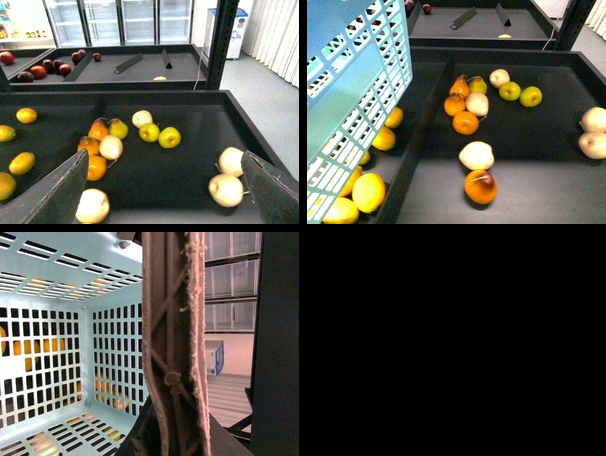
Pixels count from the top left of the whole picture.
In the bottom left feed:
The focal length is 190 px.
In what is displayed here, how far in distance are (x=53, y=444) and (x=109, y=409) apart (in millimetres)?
107

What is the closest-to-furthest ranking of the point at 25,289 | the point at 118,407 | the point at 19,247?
the point at 19,247, the point at 25,289, the point at 118,407

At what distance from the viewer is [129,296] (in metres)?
0.290

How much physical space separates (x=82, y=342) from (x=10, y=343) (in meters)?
0.117

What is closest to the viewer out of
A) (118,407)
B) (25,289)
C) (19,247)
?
(19,247)

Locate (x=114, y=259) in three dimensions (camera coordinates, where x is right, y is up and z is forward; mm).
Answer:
(-34, 85, 180)

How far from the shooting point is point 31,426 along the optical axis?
1.002 feet

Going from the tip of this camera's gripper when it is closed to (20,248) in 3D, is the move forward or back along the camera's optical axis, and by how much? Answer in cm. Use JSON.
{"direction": "forward", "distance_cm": 5.5}

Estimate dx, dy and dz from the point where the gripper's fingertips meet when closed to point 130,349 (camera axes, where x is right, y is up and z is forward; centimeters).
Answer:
(-4.0, 1.6, 21.5)

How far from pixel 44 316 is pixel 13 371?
100 millimetres

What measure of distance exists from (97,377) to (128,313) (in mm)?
150

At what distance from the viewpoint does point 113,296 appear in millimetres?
299

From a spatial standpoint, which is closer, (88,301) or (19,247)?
(19,247)

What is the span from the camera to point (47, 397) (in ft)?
1.065

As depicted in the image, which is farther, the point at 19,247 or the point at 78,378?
the point at 78,378

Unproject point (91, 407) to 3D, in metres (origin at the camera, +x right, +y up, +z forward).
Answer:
(-0.115, -0.122, 0.372)

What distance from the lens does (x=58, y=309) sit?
324 millimetres

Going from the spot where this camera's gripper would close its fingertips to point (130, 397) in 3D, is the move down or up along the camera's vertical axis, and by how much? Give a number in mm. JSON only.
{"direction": "down", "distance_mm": 66}

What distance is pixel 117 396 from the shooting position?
346 mm

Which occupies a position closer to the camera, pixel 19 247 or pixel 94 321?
pixel 19 247

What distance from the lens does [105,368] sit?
0.357 m

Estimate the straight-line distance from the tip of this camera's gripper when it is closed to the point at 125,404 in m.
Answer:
0.253

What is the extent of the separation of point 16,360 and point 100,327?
14.4cm

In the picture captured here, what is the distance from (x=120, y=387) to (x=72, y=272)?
208 mm

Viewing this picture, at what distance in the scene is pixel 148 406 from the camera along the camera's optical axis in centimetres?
8.5

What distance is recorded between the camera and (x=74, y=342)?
35.3 centimetres

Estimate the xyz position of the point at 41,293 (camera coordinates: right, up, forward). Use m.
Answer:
(-0.161, 0.080, 0.276)
